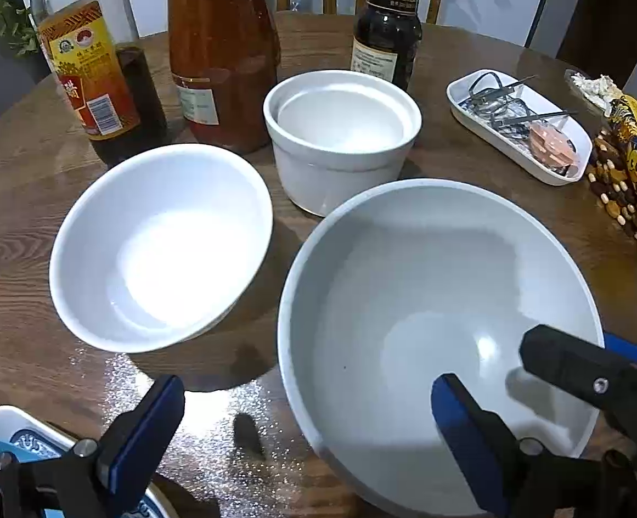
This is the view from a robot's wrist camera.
Kindly provide the distance between the spot at 119,480 and the spot at 349,61. [cm] Number only.
39.6
From where this photo was taken, how far away is the spot at 349,61 (cm)? Number only.
33.0
Which of the spot at 128,349 and the spot at 472,405 is at the front, depth-wise?
spot at 472,405
In this picture, how far from the camera is the spot at 37,240 (cm)? Number only.
19.9
Compare the depth of the spot at 496,158 and the spot at 119,480; which is closer to the camera?
spot at 119,480
What's the spatial distance between the spot at 37,240 and the spot at 472,405 (cm)? Number only.
29.9
Camera distance of the spot at 243,15 (cm)? Number only.
15.6
Distance, the spot at 496,158 to the spot at 128,349 (cm)? Number only.
29.6
